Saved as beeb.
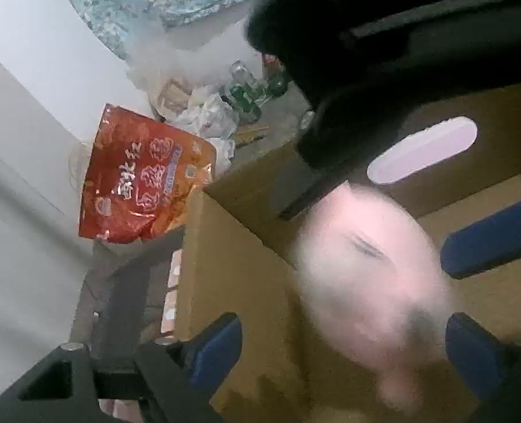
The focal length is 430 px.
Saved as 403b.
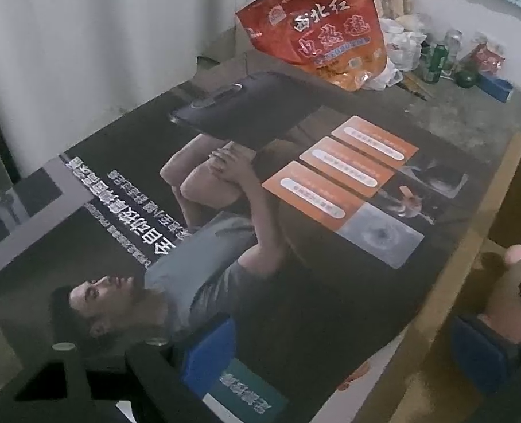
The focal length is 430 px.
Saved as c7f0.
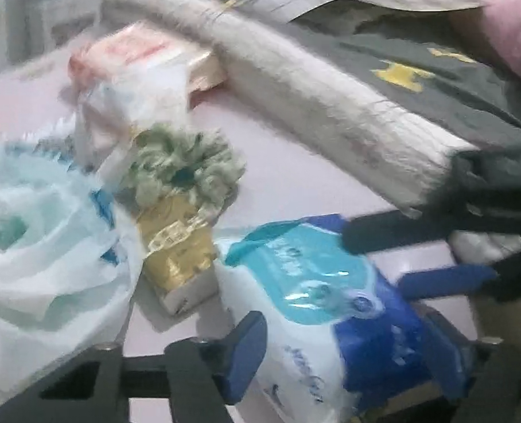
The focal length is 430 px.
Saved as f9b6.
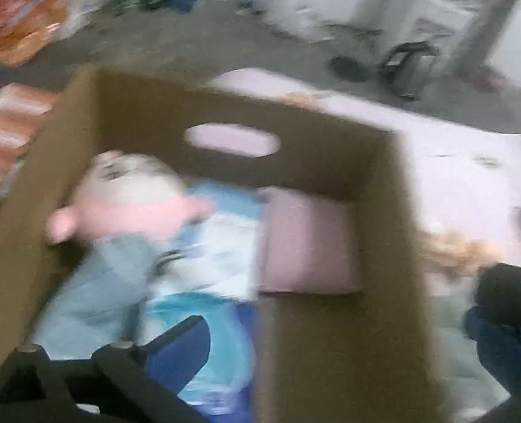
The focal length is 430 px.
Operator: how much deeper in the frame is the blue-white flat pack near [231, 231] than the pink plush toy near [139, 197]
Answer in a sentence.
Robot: The blue-white flat pack near [231, 231] is 0.059 m farther back.
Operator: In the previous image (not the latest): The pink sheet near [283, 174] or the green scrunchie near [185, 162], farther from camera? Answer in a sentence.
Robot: The pink sheet is further away.
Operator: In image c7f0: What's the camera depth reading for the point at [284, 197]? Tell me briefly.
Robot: 0.355 m.
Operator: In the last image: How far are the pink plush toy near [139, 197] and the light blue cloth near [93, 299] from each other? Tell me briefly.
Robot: Somewhere around 0.083 m.
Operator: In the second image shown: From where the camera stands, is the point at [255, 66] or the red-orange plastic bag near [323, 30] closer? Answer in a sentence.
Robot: The nearer one is the point at [255, 66].
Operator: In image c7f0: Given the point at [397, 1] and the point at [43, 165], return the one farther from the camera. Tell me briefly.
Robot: Looks like the point at [397, 1].
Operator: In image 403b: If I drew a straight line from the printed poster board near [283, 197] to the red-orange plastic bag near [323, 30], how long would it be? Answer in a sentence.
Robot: That's roughly 0.930 m.
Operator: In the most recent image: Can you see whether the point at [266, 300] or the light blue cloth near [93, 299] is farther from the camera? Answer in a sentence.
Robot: My answer is the point at [266, 300].
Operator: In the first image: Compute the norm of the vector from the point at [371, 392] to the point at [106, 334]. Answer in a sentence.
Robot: The distance is about 0.425 m.
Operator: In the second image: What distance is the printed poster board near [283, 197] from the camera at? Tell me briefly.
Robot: Maybe 0.467 m.
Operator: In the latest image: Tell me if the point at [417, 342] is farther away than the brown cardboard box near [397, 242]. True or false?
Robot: false
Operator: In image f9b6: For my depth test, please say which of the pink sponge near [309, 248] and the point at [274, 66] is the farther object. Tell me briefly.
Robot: Probably the point at [274, 66].
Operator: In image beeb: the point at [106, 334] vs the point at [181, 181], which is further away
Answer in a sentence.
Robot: That would be the point at [181, 181].
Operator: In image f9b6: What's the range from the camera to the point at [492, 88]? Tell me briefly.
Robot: Around 1.739 m.
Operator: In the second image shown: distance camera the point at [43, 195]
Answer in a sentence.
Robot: It's roughly 0.475 m from the lens.
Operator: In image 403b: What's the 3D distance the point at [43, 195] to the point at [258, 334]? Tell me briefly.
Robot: ~0.314 m
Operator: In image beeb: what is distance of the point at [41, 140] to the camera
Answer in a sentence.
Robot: It's 1.194 m away.
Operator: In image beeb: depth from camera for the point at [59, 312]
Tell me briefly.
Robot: Approximately 1.137 m.
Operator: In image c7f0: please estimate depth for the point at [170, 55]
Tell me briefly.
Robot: Roughly 0.423 m.
